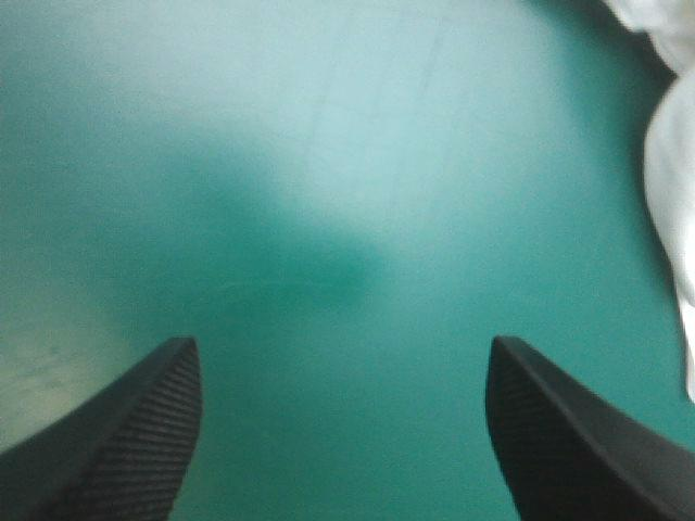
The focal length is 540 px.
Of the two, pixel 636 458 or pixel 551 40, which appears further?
pixel 551 40

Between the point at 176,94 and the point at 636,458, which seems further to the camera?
the point at 176,94

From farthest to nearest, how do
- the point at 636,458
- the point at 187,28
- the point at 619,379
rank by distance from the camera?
the point at 619,379 > the point at 187,28 > the point at 636,458

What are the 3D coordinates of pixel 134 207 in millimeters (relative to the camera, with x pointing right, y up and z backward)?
(-65, 8, -169)

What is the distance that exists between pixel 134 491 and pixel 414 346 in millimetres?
122

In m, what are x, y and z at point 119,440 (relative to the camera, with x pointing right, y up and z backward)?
(-0.033, -0.031, -0.081)

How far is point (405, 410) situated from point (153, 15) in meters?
0.155

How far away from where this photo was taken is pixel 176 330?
6.96 inches

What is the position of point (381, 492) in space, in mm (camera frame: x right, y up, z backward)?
(14, -95, -199)

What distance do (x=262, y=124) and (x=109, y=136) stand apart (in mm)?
46

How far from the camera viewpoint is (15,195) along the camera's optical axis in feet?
0.534

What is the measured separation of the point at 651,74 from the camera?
0.633ft

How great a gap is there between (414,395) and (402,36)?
0.125 m

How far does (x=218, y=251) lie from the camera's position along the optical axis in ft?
0.575

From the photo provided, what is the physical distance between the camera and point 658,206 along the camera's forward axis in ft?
0.620

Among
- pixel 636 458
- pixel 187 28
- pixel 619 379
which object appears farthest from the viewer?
pixel 619 379

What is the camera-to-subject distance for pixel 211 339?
17.9 cm

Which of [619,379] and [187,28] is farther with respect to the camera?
[619,379]

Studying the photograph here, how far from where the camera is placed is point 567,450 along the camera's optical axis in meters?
0.083

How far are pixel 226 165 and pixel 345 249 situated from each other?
0.158ft

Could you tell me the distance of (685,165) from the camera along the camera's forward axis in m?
0.174

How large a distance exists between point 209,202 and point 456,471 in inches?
5.31

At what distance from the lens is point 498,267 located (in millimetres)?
194
